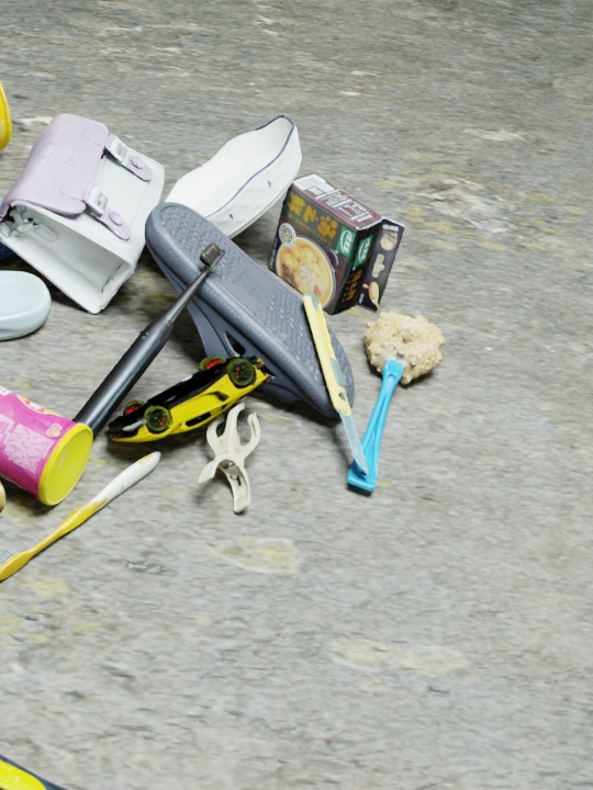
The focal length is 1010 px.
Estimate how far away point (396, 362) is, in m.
0.947
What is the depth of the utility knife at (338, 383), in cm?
93.1
